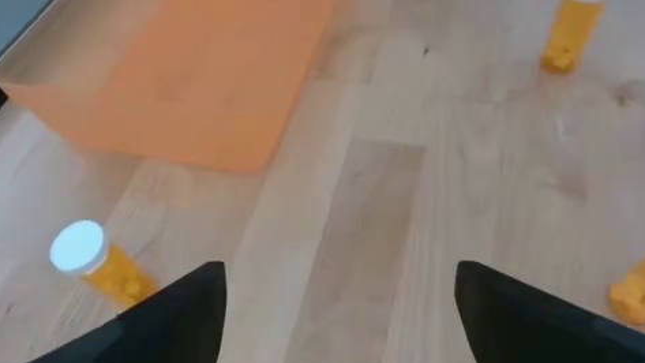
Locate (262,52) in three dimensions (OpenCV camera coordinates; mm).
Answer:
(-48, -102, 357)

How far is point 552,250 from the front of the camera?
0.776ft

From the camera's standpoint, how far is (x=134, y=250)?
0.865 ft

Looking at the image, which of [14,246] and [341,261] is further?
[14,246]

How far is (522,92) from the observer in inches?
11.92

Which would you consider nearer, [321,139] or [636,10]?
[321,139]

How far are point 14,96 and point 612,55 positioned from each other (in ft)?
1.301

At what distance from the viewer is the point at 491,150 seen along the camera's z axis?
0.913 ft

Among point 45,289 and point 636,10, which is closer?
point 45,289

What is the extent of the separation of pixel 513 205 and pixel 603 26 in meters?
0.172

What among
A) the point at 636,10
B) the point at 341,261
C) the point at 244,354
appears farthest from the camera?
the point at 636,10

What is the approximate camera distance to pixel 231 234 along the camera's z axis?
0.863 feet

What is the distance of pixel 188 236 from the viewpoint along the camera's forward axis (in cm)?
26.5

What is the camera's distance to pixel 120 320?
73 millimetres

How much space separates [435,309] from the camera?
0.225 m

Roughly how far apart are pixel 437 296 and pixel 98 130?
232 millimetres

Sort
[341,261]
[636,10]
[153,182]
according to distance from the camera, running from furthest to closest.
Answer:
[636,10]
[153,182]
[341,261]

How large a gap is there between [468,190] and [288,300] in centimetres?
12.3

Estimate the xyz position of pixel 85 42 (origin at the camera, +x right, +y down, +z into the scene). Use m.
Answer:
(-0.185, -0.107, 0.340)

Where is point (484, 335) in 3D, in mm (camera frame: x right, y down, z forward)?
(34, 32, 93)

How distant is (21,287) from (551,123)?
1.127 feet

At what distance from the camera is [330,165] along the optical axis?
28.5 cm

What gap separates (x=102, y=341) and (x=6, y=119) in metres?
0.369
